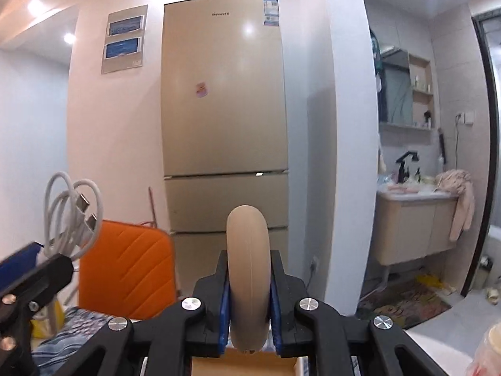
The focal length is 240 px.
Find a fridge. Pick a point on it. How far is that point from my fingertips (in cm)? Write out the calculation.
Where the fingertips would meet: at (251, 261), depth ≈ 12.9 cm
Fridge: at (224, 126), depth ≈ 94.1 cm
Ahead = object depth - fingertip depth = 94.1 - 12.9 = 81.2 cm
Right of the fingertips ≈ -10.0 cm
Down from the fingertips ≈ -30.6 cm
Distance = √(ahead² + right² + down²) = √(81.2² + (-10.0)² + (-30.6)²) = 87.3 cm
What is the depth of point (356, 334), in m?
0.065
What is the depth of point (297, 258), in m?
1.655
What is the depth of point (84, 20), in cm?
116.7
